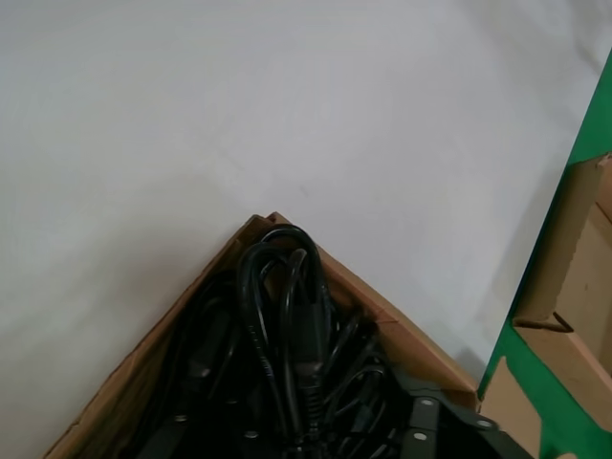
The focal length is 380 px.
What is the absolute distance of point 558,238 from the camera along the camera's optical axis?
378 millimetres

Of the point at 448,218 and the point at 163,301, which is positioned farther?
the point at 448,218

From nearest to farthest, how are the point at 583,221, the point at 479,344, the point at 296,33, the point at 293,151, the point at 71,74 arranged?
the point at 71,74
the point at 293,151
the point at 296,33
the point at 479,344
the point at 583,221

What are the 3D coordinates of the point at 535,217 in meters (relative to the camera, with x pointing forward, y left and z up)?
(0.394, -0.242, 0.015)

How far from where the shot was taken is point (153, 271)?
21.4 cm

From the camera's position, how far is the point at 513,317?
13.84 inches

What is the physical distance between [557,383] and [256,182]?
36.3 centimetres

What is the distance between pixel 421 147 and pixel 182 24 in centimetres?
21.3

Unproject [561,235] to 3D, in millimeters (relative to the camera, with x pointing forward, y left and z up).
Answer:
(376, -257, -4)

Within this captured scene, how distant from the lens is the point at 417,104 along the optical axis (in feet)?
1.121

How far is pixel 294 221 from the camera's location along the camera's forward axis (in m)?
0.261

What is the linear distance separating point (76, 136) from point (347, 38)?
22.6 cm

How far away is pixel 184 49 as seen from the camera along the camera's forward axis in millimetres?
246

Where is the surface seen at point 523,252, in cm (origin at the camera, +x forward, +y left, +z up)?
(37.4, -21.7, -2.1)

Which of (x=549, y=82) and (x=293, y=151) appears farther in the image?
(x=549, y=82)

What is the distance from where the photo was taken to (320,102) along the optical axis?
0.291 metres

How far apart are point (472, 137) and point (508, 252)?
0.391 feet

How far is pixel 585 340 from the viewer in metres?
0.408

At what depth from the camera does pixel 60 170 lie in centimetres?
20.0

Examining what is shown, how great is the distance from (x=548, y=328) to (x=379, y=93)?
0.251m

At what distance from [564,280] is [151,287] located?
1.116 feet

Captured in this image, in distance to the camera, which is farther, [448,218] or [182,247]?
[448,218]

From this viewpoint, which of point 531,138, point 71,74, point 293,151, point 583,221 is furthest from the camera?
point 531,138
